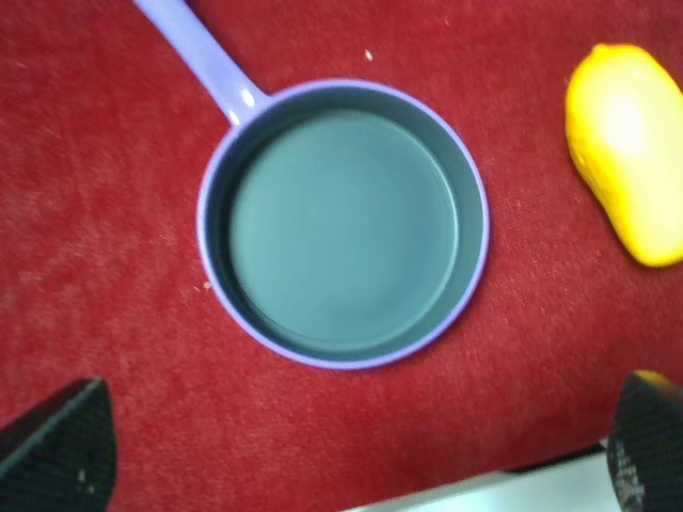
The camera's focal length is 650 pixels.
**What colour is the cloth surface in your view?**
Dark red

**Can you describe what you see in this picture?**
A purple-rimmed pan with a grey-green inside sits on a red cloth, with a yellow mango-like object to its right and the gripper's dark fingertips at the lower edges.

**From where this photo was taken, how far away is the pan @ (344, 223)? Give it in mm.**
358 mm

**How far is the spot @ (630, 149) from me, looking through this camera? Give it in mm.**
332 mm

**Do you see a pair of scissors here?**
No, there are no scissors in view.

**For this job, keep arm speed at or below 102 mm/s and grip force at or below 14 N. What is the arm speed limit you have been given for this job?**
102 mm/s

